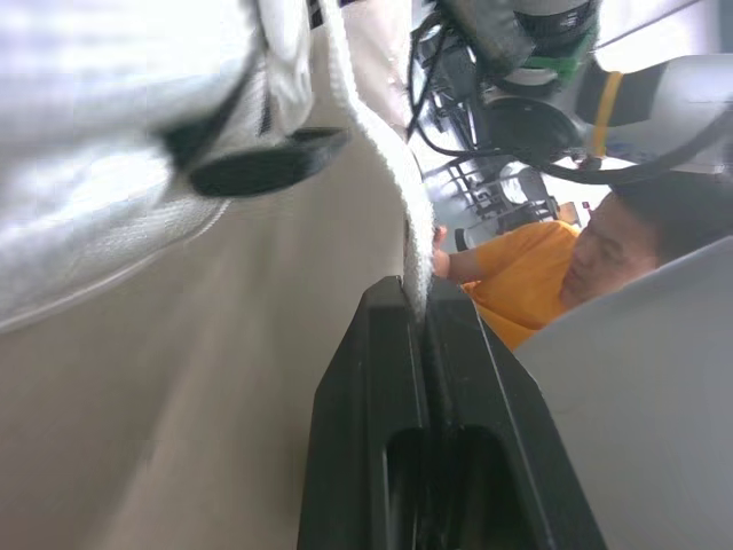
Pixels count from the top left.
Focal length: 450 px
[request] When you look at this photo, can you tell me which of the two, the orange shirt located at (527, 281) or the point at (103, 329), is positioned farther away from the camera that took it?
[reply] the orange shirt located at (527, 281)
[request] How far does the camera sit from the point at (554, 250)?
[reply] approx. 98.5 centimeters
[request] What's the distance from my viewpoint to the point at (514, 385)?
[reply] approx. 6.4 centimeters
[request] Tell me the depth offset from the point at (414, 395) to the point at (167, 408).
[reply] approx. 4.4 centimeters
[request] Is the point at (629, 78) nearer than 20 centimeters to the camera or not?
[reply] no
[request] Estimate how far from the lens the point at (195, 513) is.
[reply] approx. 10.2 centimeters
